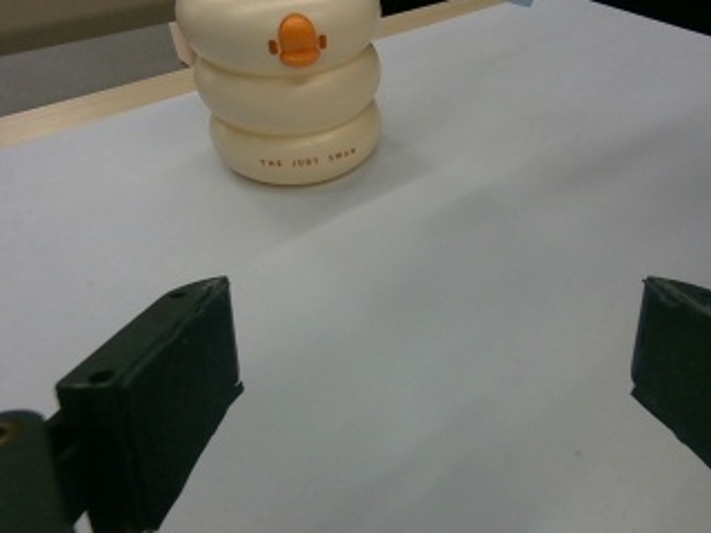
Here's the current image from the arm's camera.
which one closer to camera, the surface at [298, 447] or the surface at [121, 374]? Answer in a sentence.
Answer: Between the surface at [298, 447] and the surface at [121, 374], the lens is nearest to the surface at [121, 374].
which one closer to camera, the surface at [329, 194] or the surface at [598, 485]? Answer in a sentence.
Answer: Between the surface at [329, 194] and the surface at [598, 485], the lens is nearest to the surface at [598, 485].
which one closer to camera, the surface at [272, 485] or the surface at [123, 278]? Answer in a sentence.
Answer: Between the surface at [272, 485] and the surface at [123, 278], the lens is nearest to the surface at [272, 485].
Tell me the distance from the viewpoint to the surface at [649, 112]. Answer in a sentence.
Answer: Along the camera's viewing axis, the surface at [649, 112] is 33.8cm out.
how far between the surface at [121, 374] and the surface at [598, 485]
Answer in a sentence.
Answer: The surface at [121, 374] and the surface at [598, 485] are 16.4cm apart.
